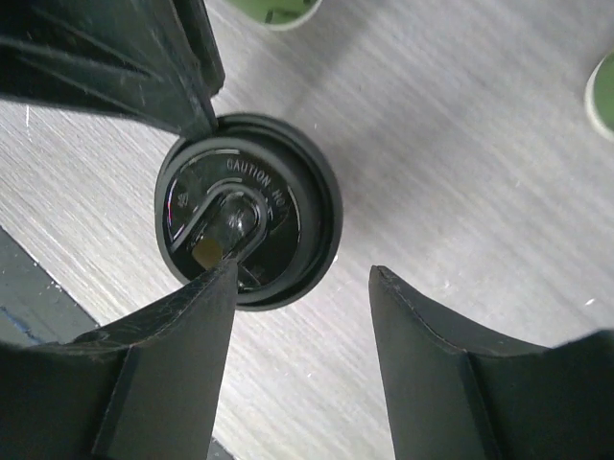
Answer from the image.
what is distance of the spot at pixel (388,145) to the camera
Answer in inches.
around 10.2 inches
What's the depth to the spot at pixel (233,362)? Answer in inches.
around 12.1 inches
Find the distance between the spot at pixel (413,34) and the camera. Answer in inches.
around 9.6 inches
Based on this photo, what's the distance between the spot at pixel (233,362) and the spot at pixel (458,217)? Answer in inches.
around 8.2 inches
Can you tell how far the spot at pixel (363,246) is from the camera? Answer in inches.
around 10.7 inches
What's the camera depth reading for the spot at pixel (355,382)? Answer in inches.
around 11.4 inches
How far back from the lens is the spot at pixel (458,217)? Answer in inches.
around 10.1 inches
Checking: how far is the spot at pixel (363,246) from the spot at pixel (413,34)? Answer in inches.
around 5.7 inches
